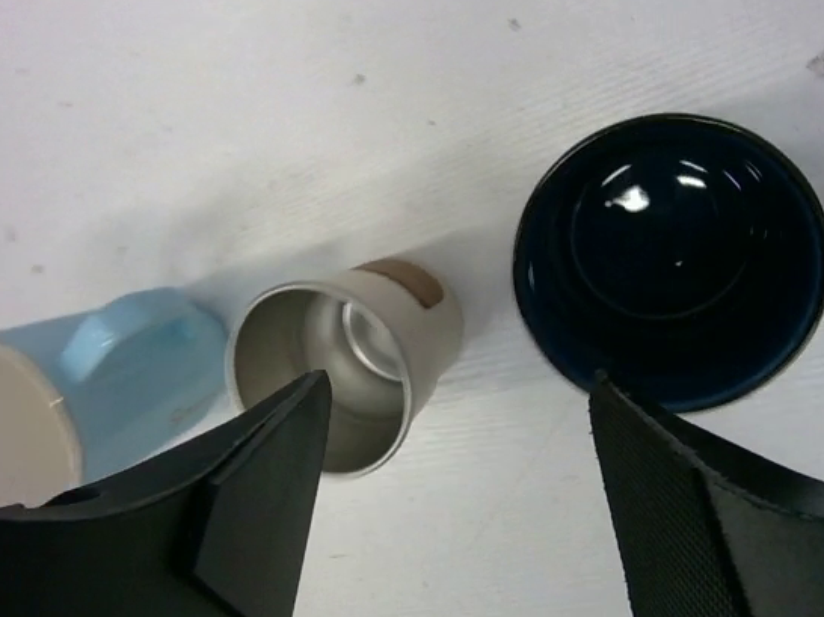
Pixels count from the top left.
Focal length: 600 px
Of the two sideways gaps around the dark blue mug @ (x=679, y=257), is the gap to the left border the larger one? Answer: Yes
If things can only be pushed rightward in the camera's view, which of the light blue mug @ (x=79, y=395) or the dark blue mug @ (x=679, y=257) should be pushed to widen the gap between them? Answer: The dark blue mug
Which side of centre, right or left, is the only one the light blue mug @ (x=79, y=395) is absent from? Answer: Right
